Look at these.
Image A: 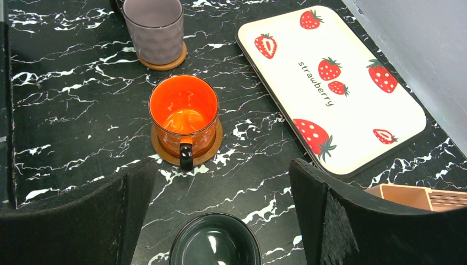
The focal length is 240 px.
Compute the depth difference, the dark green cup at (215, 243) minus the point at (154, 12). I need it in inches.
-2.5
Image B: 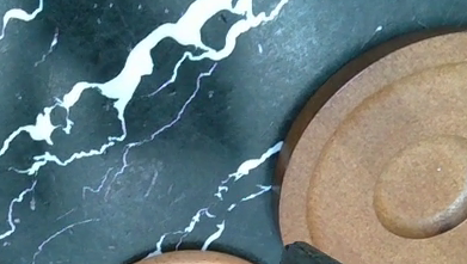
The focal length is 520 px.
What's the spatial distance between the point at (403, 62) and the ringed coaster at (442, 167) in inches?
1.8
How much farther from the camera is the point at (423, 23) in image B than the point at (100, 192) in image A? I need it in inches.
3.5
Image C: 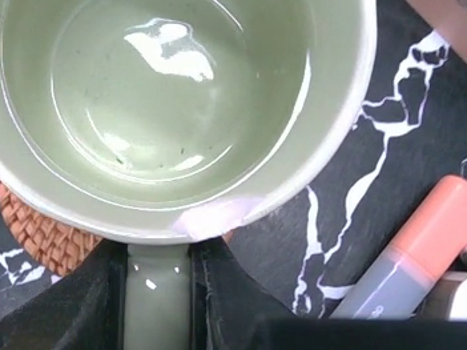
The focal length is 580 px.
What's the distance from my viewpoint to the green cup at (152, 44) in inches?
5.8
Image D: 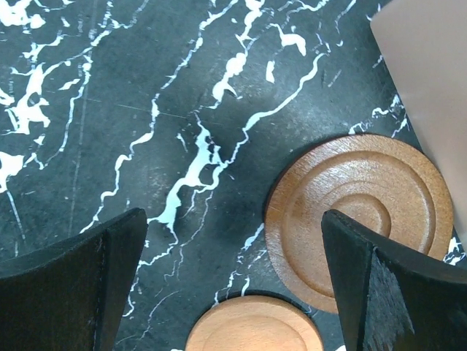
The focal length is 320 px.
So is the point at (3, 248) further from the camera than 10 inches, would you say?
nope
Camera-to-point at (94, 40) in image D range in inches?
6.9
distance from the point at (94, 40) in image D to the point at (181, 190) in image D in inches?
3.7
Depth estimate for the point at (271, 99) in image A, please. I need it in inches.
17.0
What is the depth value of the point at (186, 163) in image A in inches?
11.0
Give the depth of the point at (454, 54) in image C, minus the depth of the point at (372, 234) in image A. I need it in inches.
8.0
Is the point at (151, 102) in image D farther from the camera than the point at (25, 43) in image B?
yep
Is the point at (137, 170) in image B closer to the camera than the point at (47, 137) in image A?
yep
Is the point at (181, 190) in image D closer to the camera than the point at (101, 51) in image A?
yep
